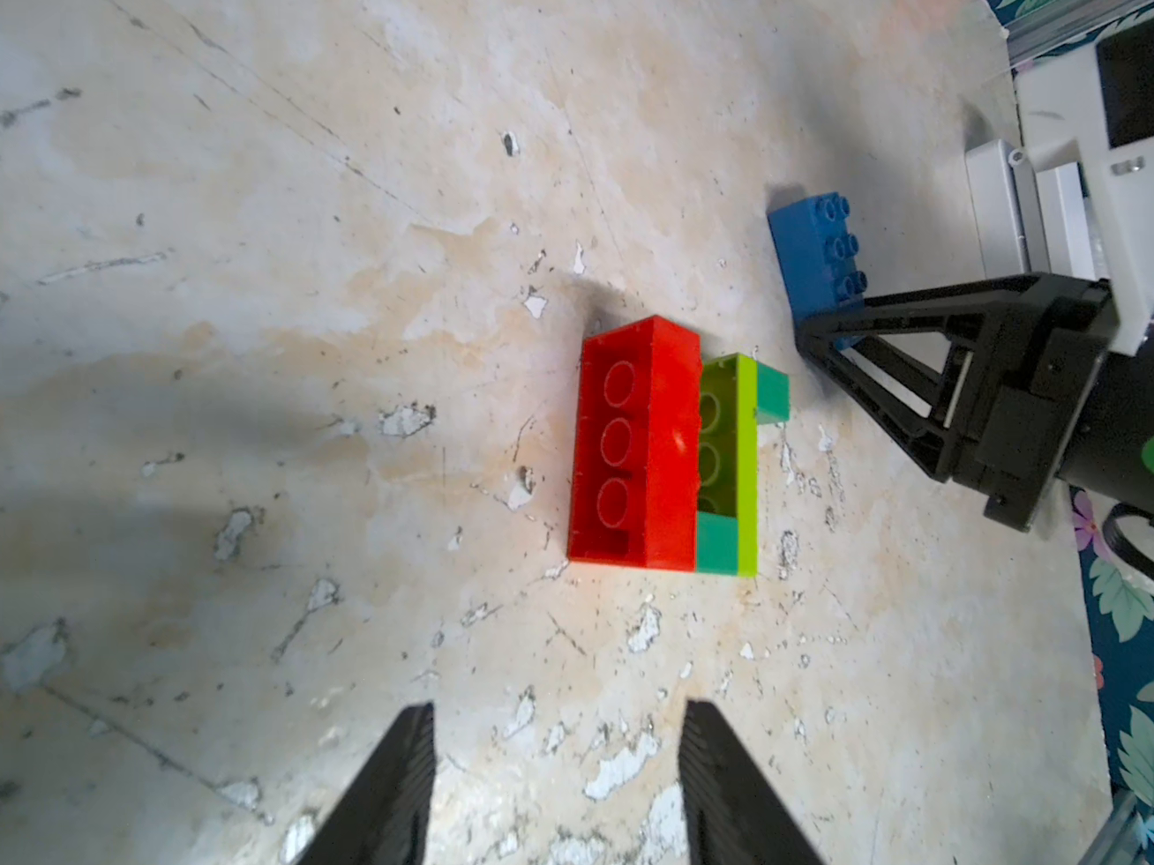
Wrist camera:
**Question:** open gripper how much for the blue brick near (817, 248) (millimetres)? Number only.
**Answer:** 36

